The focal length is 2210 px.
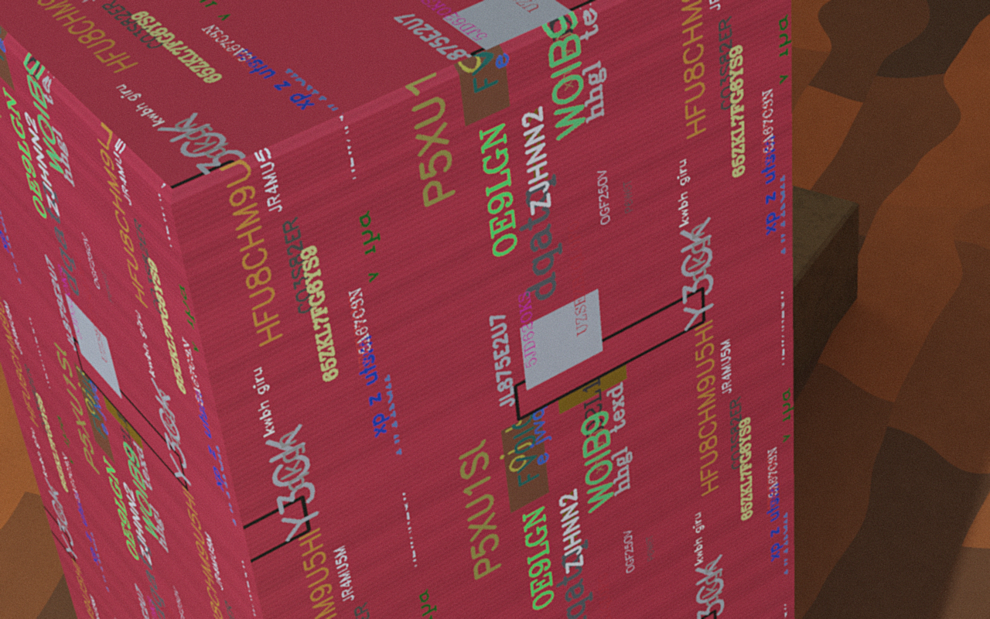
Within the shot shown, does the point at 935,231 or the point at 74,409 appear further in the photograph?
the point at 935,231

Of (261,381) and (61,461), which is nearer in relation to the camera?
(261,381)

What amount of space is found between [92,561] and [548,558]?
0.069 meters

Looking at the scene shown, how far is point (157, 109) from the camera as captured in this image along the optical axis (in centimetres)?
20.1

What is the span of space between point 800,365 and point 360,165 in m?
0.285

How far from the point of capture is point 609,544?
25.0cm

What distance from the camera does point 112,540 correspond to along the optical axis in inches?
10.53

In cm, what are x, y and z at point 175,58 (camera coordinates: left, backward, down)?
(3.0, -20.8, -2.4)

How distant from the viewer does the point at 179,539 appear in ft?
0.783

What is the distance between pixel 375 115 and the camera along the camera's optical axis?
0.653ft

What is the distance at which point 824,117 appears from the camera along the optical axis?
1.810ft

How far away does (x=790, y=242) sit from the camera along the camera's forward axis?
0.242 m

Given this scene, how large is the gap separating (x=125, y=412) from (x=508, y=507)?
0.042m

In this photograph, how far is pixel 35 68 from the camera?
20.9 centimetres

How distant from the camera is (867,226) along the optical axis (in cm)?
51.6

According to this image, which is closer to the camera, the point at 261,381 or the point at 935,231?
the point at 261,381

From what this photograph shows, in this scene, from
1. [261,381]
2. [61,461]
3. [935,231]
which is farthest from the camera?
[935,231]

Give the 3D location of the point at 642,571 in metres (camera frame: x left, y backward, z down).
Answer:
(-0.017, -0.256, 0.030)

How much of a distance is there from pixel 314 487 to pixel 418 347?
0.017m

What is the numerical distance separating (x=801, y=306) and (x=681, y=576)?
210 mm

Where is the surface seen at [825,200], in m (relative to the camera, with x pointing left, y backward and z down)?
(-0.072, -0.479, -0.024)

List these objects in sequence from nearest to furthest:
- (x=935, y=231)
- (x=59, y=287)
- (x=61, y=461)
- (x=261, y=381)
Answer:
(x=261, y=381) → (x=59, y=287) → (x=61, y=461) → (x=935, y=231)

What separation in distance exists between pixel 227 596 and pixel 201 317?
4.4 cm
